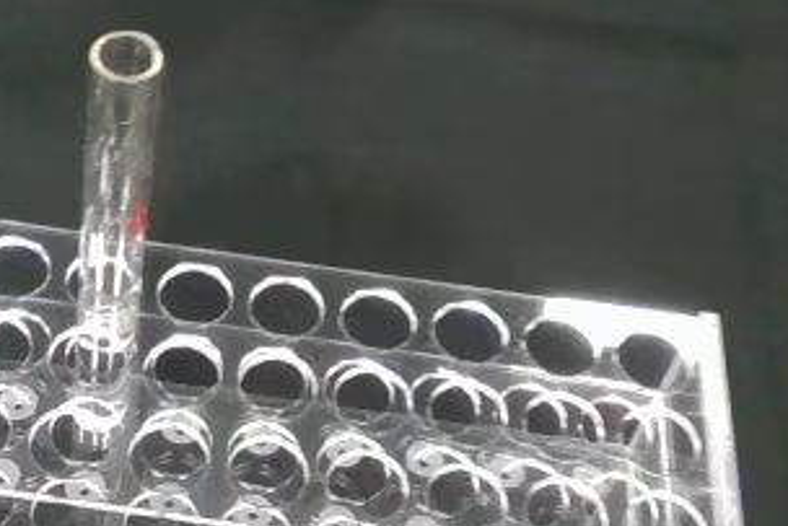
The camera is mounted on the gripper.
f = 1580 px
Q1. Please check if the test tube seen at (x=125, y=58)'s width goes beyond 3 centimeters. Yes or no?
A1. no

